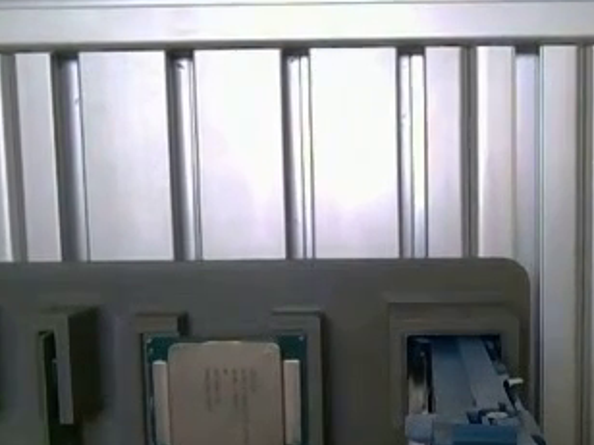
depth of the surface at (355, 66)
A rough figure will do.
around 26 centimeters
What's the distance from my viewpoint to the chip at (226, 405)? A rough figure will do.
around 25 centimeters
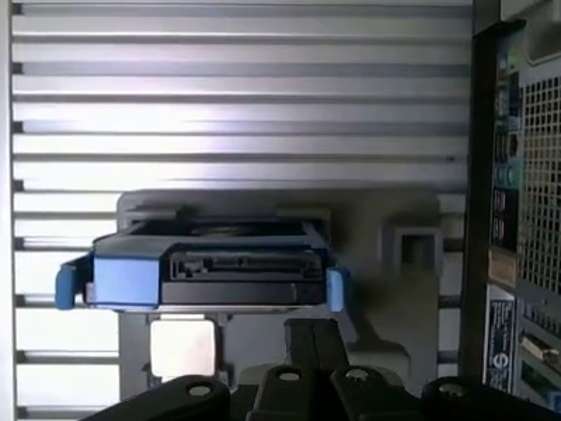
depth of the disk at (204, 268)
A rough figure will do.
around 23 centimeters
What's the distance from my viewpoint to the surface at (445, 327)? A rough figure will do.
around 39 centimeters
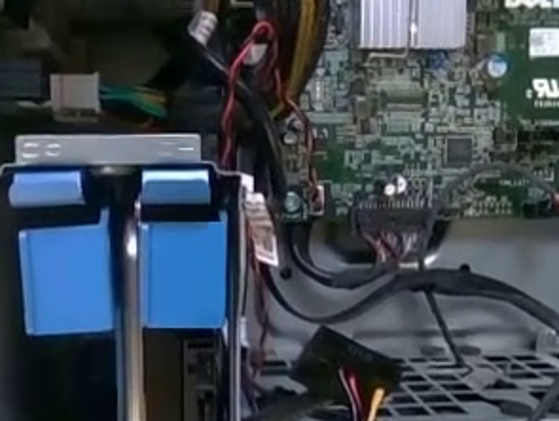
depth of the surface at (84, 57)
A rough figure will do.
around 30 centimeters
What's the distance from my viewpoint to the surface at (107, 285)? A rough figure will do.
around 18 centimeters
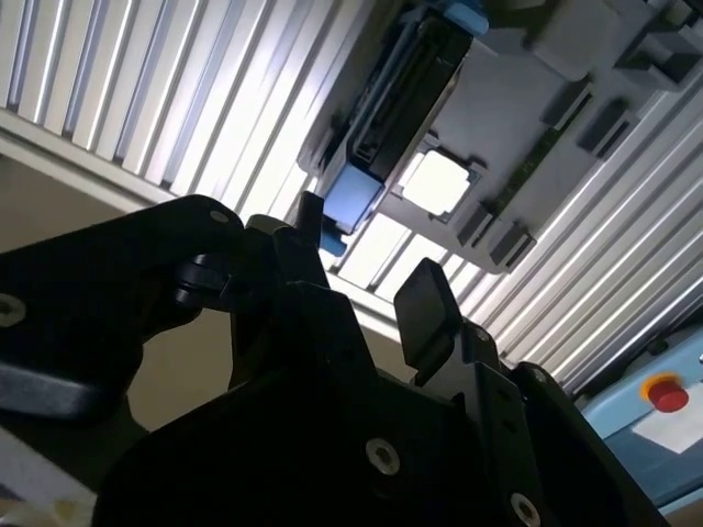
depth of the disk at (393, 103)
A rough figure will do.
around 18 centimeters
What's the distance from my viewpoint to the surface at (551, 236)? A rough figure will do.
around 38 centimeters
